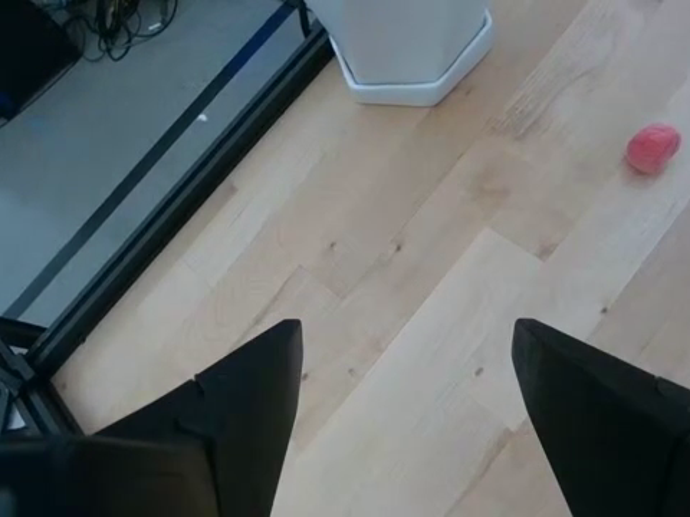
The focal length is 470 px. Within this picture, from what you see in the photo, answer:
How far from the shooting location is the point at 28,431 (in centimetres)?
36.5

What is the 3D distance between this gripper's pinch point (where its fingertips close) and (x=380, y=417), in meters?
0.205

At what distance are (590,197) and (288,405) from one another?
28.0 cm

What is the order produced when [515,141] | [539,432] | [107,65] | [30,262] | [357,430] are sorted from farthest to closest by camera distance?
[107,65] → [30,262] → [515,141] → [357,430] → [539,432]

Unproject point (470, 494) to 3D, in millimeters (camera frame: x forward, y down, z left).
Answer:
(264, 137, -73)

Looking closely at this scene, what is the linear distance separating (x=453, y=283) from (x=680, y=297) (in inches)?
5.27

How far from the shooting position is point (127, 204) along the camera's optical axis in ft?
5.390

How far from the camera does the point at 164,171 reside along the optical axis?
5.375 ft

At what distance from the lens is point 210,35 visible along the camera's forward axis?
1818mm

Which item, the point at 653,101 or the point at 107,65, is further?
the point at 107,65

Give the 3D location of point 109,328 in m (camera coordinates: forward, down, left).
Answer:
(0.395, 0.058, 0.195)

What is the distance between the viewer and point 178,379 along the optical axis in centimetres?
35.6

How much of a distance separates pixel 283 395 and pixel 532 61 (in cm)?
35.3

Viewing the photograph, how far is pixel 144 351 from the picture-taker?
1.230 feet

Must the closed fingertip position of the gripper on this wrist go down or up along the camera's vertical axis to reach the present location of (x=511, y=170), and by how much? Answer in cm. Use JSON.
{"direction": "up", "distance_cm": 8.3}

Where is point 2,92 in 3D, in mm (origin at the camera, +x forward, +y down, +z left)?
(2027, -700, 1444)

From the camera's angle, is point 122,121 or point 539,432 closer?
point 539,432

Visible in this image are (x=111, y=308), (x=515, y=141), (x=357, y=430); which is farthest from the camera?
(x=111, y=308)

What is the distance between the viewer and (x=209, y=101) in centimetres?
169.1

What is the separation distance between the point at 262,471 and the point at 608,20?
1.319 feet

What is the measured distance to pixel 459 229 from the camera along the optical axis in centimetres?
32.3

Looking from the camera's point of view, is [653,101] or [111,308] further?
[111,308]

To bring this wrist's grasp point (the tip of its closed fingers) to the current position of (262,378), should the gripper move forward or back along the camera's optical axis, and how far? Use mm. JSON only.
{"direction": "back", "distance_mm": 31}

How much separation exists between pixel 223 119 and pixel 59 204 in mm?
709

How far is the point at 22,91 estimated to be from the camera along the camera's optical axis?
2070mm

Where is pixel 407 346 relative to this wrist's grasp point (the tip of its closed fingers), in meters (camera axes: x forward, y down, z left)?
(0.198, 0.039, -0.026)

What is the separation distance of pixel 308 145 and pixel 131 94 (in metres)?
1.754
